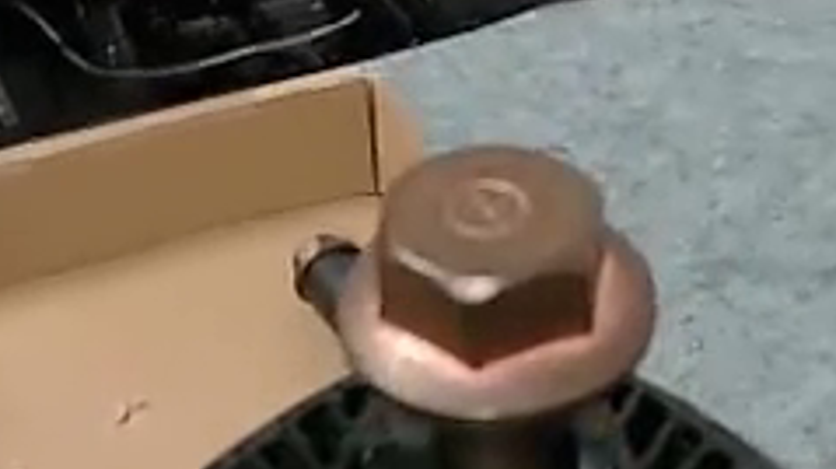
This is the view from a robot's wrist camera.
### I'm wondering whether the copper-coloured hex-head bolt located at [494, 302] is less wide than 10 mm.
No

### How far into the scene is the copper-coloured hex-head bolt located at [494, 302], counting from the camera? I need it in mm. Leave out the unit.
114

### I want to know how far the box located at [68, 320] is from the camera. I need it in mm. Leave out the unit.
439

### Could you work out the distance between the box located at [68, 320] and the copper-coloured hex-head bolt located at [494, 302]? I need it in mm. Leave out the unit.
352

